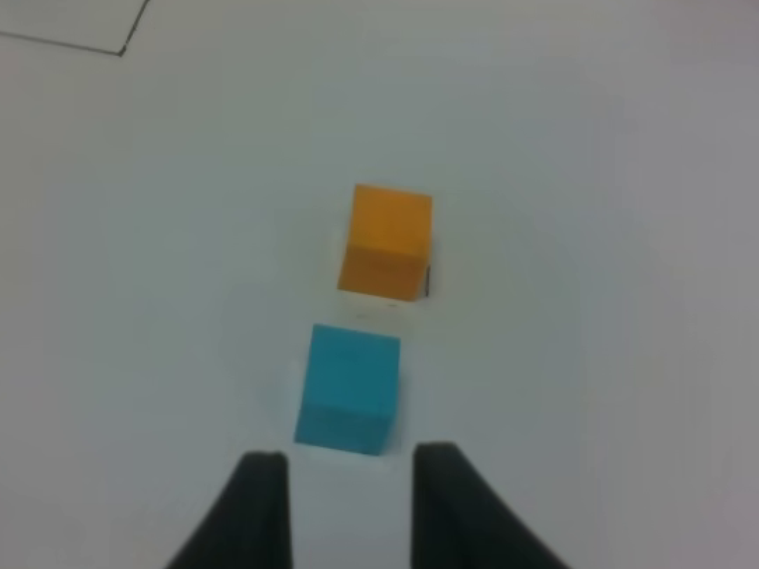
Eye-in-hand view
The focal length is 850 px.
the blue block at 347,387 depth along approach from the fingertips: 8.5 inches
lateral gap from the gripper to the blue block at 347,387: 0.7 inches to the right
